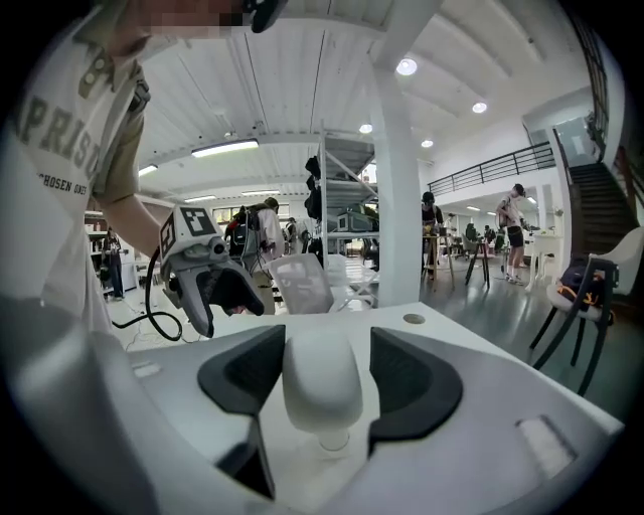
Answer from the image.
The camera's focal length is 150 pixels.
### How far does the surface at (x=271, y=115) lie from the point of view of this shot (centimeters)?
around 171.5 cm

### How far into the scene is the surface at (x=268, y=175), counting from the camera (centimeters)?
around 385.9 cm

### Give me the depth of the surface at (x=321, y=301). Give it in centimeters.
around 90.9 cm

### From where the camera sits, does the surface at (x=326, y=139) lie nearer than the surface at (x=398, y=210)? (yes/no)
no

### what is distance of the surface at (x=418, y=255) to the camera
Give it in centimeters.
around 99.0 cm

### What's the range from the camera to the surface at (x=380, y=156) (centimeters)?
around 100.8 cm

